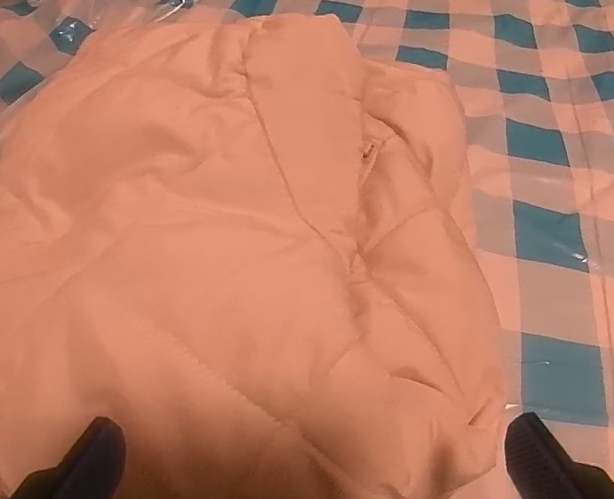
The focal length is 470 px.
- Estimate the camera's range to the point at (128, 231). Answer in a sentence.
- In camera coordinates, the point at (128, 231) has a depth of 17.3 centimetres.
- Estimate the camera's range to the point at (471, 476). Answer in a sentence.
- In camera coordinates, the point at (471, 476) has a depth of 14.5 centimetres.
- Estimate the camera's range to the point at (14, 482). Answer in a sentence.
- In camera coordinates, the point at (14, 482) has a depth of 13.2 centimetres.
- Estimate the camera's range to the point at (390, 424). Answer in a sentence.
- In camera coordinates, the point at (390, 424) has a depth of 13.5 centimetres.
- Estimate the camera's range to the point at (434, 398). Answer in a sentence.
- In camera coordinates, the point at (434, 398) has a depth of 15.4 centimetres.
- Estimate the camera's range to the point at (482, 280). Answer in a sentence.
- In camera coordinates, the point at (482, 280) has a depth of 19.7 centimetres.
